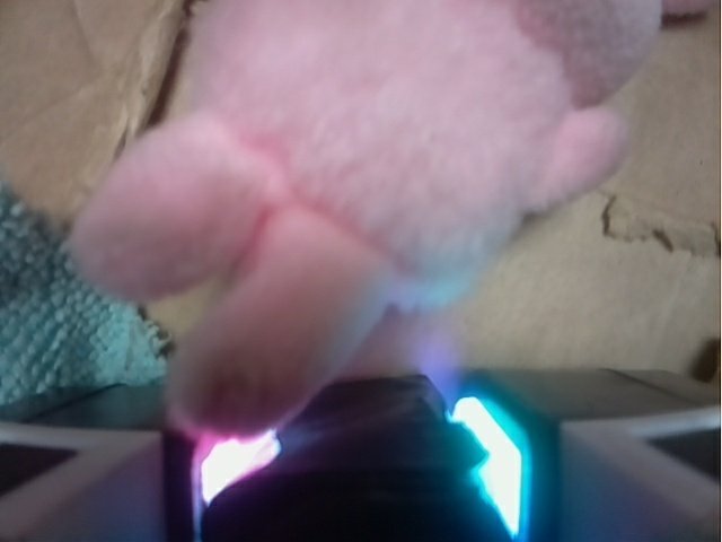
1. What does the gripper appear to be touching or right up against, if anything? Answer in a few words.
A pink plush toy
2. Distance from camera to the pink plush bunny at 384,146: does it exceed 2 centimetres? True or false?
True.
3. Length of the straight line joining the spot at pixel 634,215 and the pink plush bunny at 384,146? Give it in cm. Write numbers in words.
Five centimetres.
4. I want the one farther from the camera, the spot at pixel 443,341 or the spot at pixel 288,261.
The spot at pixel 443,341.
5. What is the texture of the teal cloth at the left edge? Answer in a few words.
Bumpy and nubby
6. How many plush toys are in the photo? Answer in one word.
One
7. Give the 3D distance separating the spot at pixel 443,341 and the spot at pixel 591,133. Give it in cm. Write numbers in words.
Four centimetres.
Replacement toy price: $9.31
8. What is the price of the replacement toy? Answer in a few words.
$9.31
